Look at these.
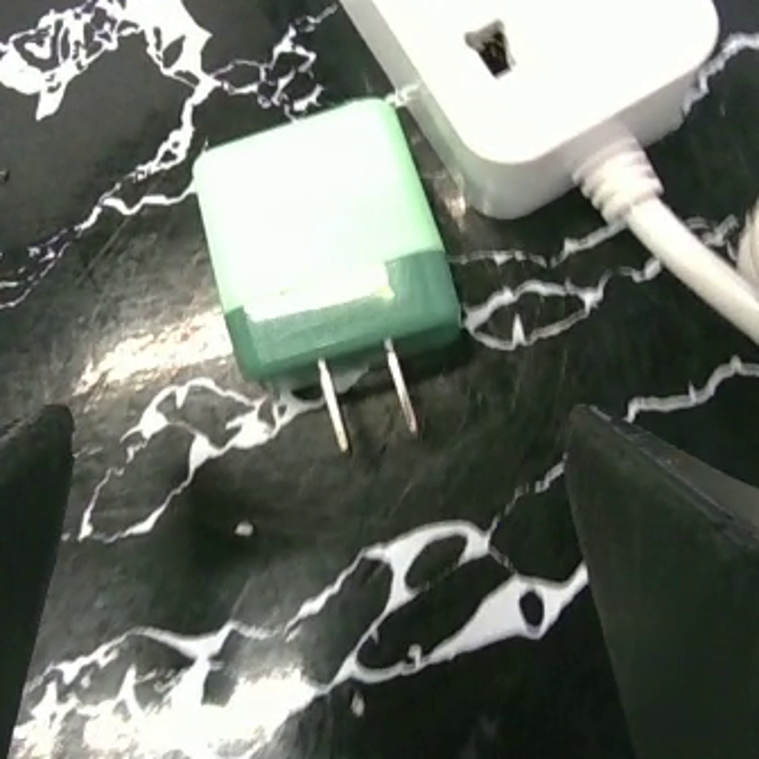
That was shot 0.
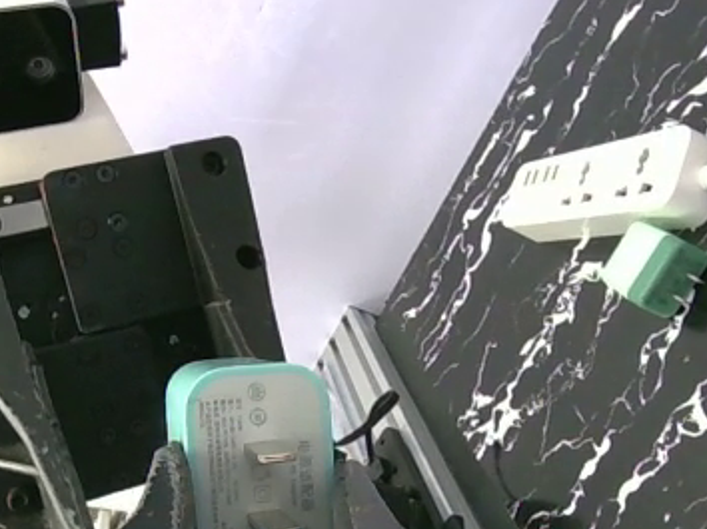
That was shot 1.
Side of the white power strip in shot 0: right.
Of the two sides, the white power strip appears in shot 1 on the right.
